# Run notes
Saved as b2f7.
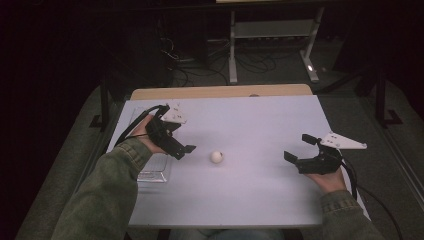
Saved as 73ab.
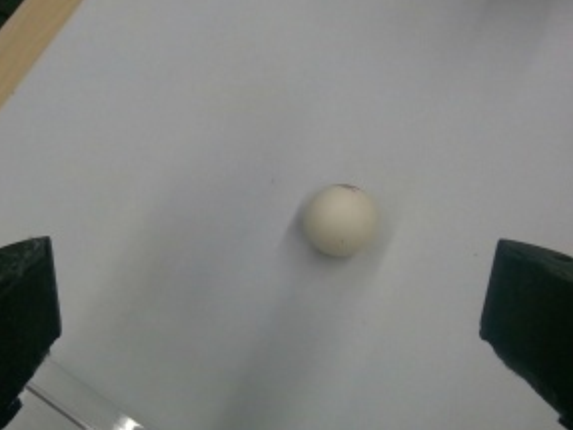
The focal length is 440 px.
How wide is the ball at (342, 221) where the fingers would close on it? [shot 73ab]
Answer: approx. 4.1 cm
